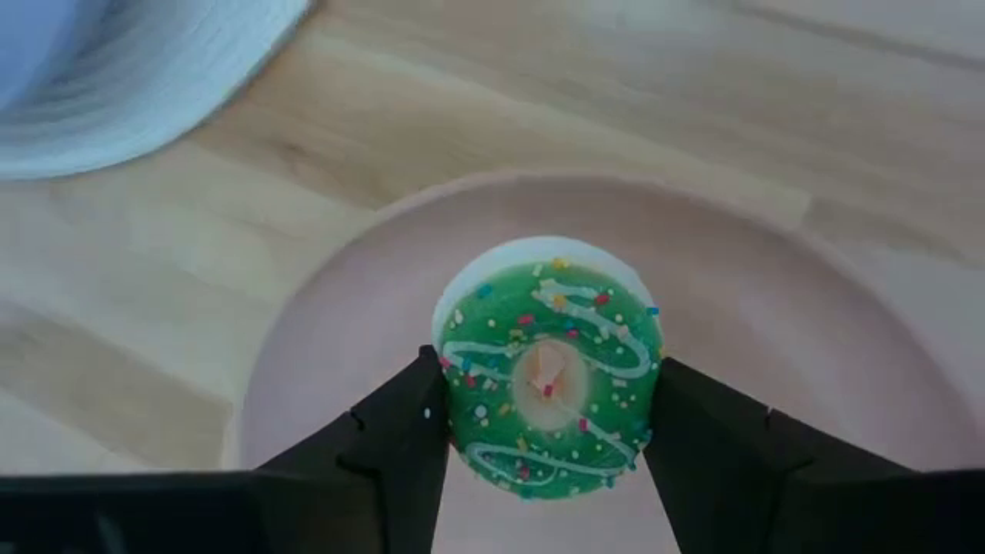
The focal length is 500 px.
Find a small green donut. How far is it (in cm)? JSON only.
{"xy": [545, 325], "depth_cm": 8.8}
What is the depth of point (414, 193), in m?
0.145
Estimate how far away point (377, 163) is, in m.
0.146
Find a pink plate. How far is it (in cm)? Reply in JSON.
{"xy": [774, 323], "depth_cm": 11.3}
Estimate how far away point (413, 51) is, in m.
0.136
